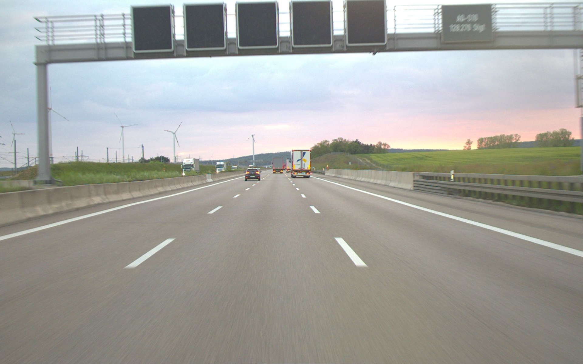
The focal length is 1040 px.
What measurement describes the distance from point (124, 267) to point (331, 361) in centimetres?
882

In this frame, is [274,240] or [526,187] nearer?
[274,240]

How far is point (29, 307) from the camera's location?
39.8ft

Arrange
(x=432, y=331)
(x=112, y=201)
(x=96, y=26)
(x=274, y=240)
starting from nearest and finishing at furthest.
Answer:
(x=432, y=331) < (x=274, y=240) < (x=96, y=26) < (x=112, y=201)

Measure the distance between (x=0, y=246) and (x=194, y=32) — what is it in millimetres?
16054

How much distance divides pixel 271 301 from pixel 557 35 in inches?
1076

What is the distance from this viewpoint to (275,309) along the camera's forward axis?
11905 mm

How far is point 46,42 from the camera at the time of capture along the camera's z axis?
36.4m

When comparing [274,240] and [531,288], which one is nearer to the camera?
[531,288]

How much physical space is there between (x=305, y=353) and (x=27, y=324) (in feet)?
10.8

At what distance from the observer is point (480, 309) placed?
1192 centimetres

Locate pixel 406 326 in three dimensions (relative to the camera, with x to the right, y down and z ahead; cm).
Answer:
(119, 150, 1056)

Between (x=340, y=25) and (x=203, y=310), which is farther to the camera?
(x=340, y=25)

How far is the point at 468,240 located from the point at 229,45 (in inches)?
598

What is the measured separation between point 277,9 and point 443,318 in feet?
85.5

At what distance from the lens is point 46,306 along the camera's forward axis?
1221cm

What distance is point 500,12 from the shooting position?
36.3 m

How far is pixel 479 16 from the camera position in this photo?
36.3 m

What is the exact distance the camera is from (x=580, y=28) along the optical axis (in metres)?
36.4

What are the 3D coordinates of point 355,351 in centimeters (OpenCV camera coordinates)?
(58, 151, 912)

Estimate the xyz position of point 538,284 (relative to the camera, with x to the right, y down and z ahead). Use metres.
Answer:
(3.45, 1.47, 14.41)

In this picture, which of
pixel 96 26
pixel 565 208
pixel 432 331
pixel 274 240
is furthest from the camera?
pixel 96 26

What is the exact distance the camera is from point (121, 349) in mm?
9267
